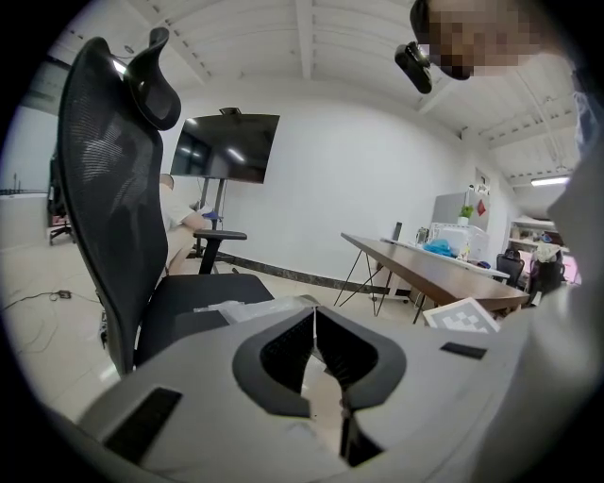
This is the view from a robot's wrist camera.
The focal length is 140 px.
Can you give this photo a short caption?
A fisheye view past a gripper's dark jaws into a white-walled office with a mesh chair and a wooden table.

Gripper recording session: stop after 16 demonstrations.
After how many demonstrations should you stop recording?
You should stop after 16 demonstrations.

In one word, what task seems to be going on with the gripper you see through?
Setup

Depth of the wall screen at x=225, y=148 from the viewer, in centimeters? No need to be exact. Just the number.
109

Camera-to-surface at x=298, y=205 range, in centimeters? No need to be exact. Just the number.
153

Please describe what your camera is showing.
Beyond the gripper at the bottom of the view is a bright room with a black mesh office chair, a large dark screen on a stand, a long brown table with items near it, a person partly hidden behind the chair, and another person with a blurred face at the upper right.

